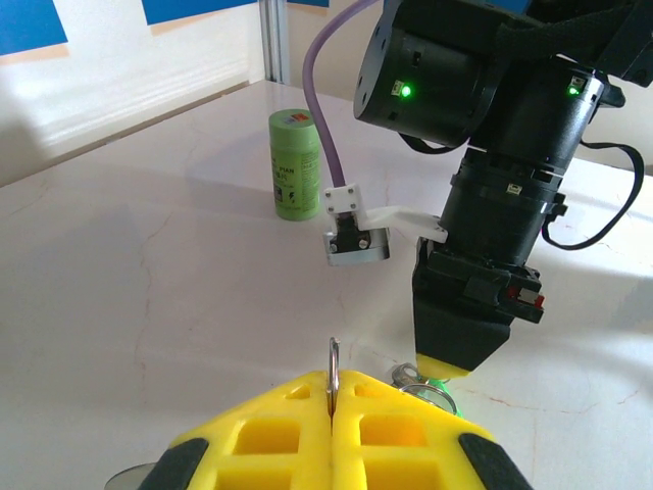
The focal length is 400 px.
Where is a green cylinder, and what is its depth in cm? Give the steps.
Pixel: (293, 133)
Edges: (292, 109), (300, 220)
Size in pixels = √((300 - 292)² + (220 - 109)²) = 111 px
True size ≈ 11.4 cm
Distance from the camera = focal length · true size / size in pixels = 400 · 11.4 / 111 = 41.1 cm
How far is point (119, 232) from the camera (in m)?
0.420
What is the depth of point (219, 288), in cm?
36.0
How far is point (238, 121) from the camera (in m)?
0.643
